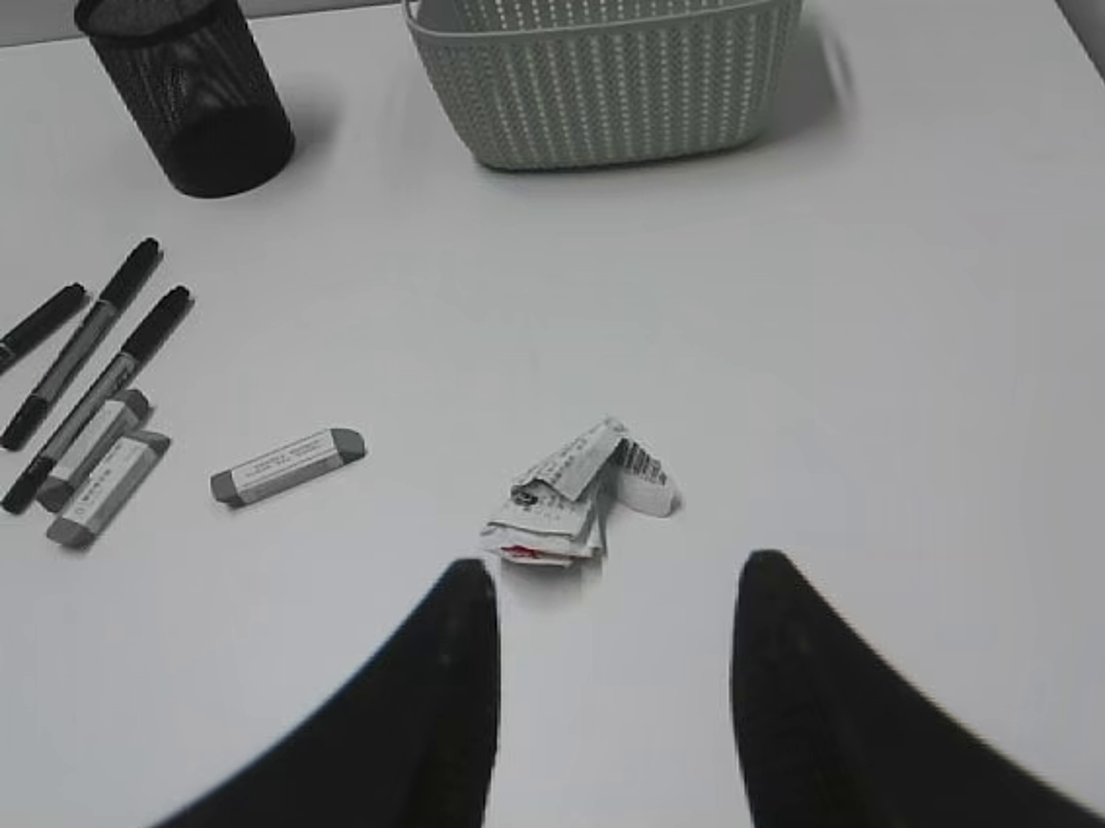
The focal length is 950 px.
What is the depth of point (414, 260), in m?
0.477
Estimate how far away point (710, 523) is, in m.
0.368
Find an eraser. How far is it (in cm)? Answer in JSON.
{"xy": [332, 449], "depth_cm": 39.5}
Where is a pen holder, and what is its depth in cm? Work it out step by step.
Location: (184, 63)
Endpoints: (133, 115), (253, 43)
Span in pixels = sqrt((253 - 133)**2 + (115 - 43)**2) = 140 px
Real span ~ 7.1 cm
Depth = focal length * real span / span in pixels = 950 * 7.1 / 140 = 48.2 cm
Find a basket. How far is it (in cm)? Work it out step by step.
Location: (542, 82)
Endpoints: (433, 84), (774, 84)
Span in pixels = 774 - 433 = 341 px
Real span ~ 16.8 cm
Depth = focal length * real span / span in pixels = 950 * 16.8 / 341 = 46.8 cm
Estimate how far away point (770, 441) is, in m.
0.388
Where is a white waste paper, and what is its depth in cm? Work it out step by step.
Location: (548, 525)
Endpoints: (501, 557), (651, 456)
Span in pixels = sqrt((651 - 501)**2 + (557 - 456)**2) = 181 px
Real span ~ 6.9 cm
Depth = focal length * real span / span in pixels = 950 * 6.9 / 181 = 36.2 cm
